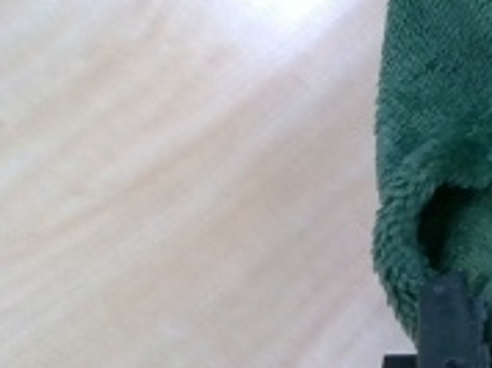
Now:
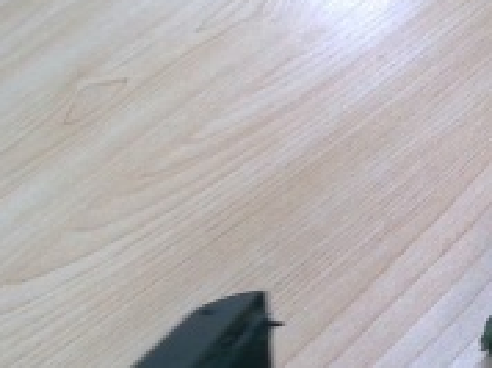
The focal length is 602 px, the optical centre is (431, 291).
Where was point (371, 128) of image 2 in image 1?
[291, 167]
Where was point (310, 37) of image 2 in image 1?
[216, 60]
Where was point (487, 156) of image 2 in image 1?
hidden
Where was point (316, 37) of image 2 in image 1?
[222, 59]
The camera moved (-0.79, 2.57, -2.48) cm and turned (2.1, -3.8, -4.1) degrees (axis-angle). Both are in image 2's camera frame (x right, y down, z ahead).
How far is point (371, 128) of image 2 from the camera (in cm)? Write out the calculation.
Match in image 1: (291, 167)
Lens distortion: small
With the camera's turn undone = (291, 167) rotated by (-2.1, 3.8, 4.1) degrees = (342, 183)
Parallax in y = 183 - 128 = 55 px
Pixels from centre = 183 - 291 = -108 px
Depth = (focal length * move down - pixels from centre * move ahead) / parallax = (602 * 2.57 - (-108) * (-2.48)) / 55 = (1547.14 - 267.84) / 55 = 1279.3 / 55 = 23.3 cm
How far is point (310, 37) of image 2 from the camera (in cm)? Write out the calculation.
Match in image 1: (216, 60)
Lens distortion: small
With the camera's turn undone = (216, 60) rotated by (-2.1, 3.8, 4.1) degrees = (278, 76)
Parallax in y = 76 - 37 = 39 px
Pixels from centre = 76 - 291 = -215 px
Depth = (focal length * move down - pixels from centre * move ahead) / parallax = (602 * 2.57 - (-215) * (-2.48)) / 39 = (1547.14 - 533.2) / 39 = 1013.94 / 39 = 26.0 cm
